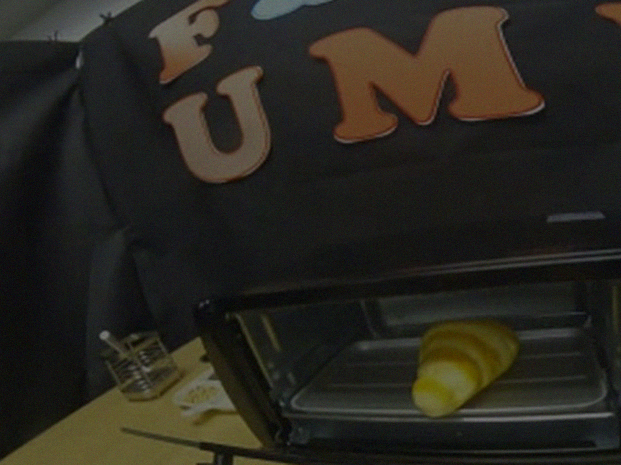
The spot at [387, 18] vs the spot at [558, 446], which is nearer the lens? The nearer one is the spot at [558, 446].
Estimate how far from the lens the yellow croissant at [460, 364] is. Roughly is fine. Roughly 0.27 meters.
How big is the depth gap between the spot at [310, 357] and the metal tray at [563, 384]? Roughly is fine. Approximately 0.12 meters.
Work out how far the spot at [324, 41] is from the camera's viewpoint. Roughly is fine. Its depth is about 0.83 meters.
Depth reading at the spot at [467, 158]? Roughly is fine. 0.77 meters from the camera.
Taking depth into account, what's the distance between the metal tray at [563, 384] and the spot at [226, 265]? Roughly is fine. Estimated: 0.91 meters.
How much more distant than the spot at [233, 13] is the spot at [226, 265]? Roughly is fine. 0.18 meters.
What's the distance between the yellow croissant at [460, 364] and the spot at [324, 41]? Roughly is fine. Estimated: 0.79 meters.
